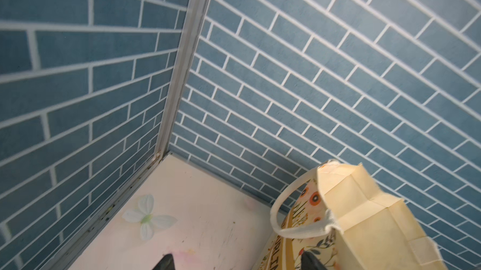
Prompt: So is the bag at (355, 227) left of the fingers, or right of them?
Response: right

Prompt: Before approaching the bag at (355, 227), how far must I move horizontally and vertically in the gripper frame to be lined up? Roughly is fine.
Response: right: 11 inches, down: 10 inches

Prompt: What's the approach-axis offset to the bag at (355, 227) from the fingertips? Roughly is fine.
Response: approximately 9 inches

